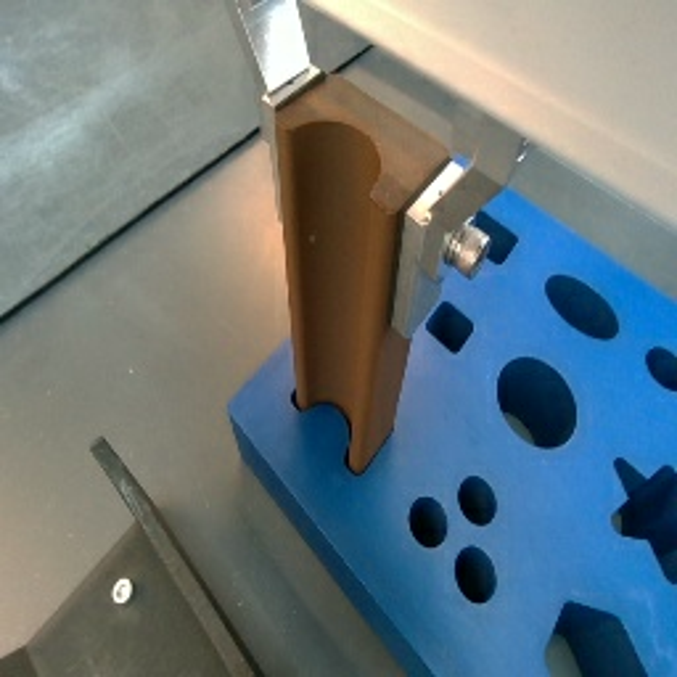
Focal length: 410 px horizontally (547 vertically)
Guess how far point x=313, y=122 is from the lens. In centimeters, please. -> 11.6 cm
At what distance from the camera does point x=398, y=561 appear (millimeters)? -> 181 mm
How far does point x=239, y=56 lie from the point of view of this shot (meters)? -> 0.383 m
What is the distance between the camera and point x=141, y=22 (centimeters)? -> 34.0 cm
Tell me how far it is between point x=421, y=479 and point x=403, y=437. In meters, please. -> 0.018 m
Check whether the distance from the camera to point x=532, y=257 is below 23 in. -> yes
